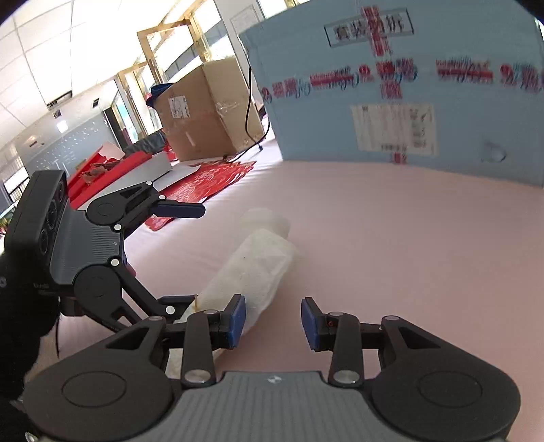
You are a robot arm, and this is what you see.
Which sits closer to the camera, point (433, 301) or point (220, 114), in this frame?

point (433, 301)

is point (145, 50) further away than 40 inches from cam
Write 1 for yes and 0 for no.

1

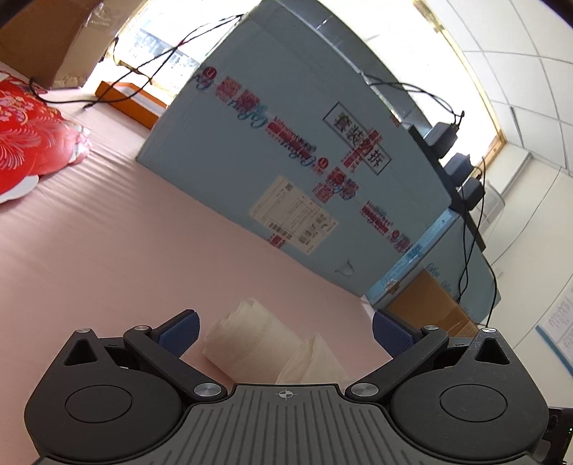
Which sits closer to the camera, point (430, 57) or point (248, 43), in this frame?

point (248, 43)

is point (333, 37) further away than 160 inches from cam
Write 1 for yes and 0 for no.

0

